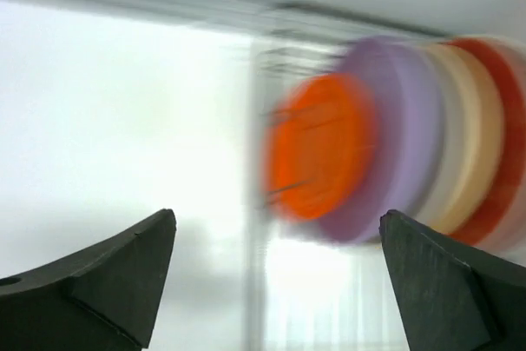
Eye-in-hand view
**Question:** In the photo, does the rack near 347,337 appear to the left of the hand? (Y/N)
**Answer:** N

**Question:** Measured only along the gripper's pointing direction, how far away from the fingertips is the rack near 347,337? Report lengths in meters. Just the number.
**Answer:** 0.026

**Question:** Would moving the gripper 0.29 meters in its pointing direction leave it still before the orange plate near 313,151? (Y/N)
**Answer:** N

